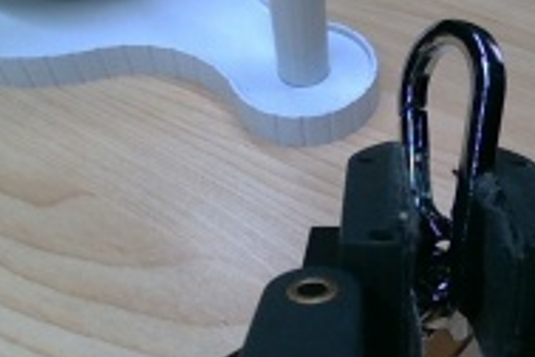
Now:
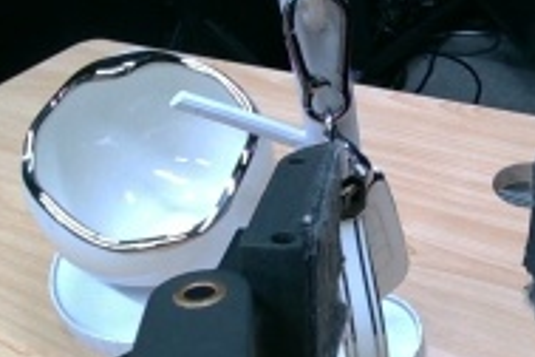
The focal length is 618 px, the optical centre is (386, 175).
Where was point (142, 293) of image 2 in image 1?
[13, 4]
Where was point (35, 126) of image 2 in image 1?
out of view
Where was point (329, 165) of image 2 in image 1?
moved
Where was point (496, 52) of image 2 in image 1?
out of view
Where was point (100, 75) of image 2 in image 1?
out of view
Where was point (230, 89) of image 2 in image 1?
out of view
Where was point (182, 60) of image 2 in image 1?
out of view
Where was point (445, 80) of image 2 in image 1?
out of view
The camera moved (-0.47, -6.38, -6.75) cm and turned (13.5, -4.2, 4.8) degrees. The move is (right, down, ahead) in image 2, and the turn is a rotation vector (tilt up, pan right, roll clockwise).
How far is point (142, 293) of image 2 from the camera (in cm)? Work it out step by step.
In image 1: (13, 4)
Lens distortion: small
With the camera's turn undone = (13, 4) rotated by (-13.5, 4.2, -4.8) degrees = (76, 185)
Disparity in y = 185 − 293 = -108 px
Pixels from centre = 185 − 175 = 10 px
Depth = (focal length × move down − pixels from centre × move ahead) / disparity = (618 × (-6.38) − 10 × (-6.75)) / (-108) = (-3942.84 − (-67.5)) / (-108) = -3875.34 / (-108) = 35.9 cm
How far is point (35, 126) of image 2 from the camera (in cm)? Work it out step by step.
In image 1: out of view, so can't triangulate
Depth by eye ≈ 33.5 cm
